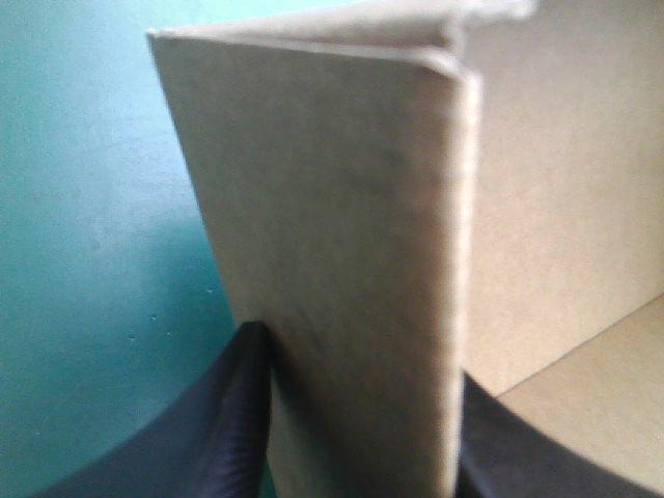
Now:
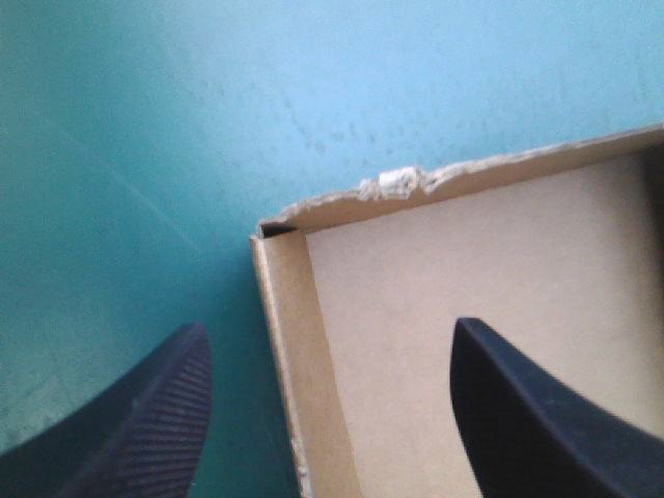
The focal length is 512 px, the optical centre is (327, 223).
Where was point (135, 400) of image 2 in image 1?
on the gripper
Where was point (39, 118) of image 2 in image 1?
out of view
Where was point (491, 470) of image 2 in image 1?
on the gripper
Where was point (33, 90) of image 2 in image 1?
out of view
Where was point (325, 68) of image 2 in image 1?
out of view
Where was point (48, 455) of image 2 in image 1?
on the gripper
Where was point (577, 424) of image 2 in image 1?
on the gripper
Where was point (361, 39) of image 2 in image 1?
out of view
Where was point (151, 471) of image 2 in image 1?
on the gripper
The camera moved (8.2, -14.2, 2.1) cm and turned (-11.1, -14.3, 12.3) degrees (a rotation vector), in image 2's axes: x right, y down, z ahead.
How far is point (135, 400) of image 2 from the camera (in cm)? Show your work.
In image 1: it moves with the camera, so can't triangulate
Estimated depth ≈ 8.3 cm
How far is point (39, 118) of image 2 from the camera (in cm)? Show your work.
In image 1: out of view, so can't triangulate
Estimated depth ≈ 25.1 cm
